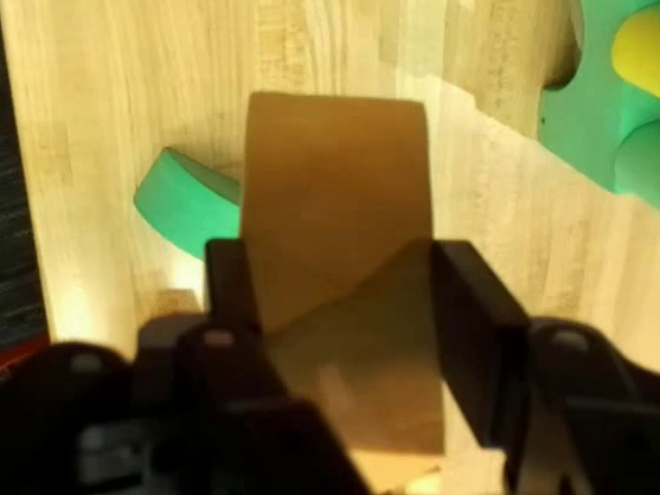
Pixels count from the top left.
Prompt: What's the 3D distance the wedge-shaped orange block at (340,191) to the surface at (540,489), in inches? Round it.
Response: around 3 in

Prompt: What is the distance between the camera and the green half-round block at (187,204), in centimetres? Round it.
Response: around 45 cm

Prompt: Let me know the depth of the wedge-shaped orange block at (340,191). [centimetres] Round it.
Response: around 18 cm

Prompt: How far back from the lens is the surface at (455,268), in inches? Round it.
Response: around 6 in

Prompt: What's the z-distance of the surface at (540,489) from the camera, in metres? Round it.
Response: around 0.12 m

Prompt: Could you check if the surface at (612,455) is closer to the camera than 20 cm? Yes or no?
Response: yes

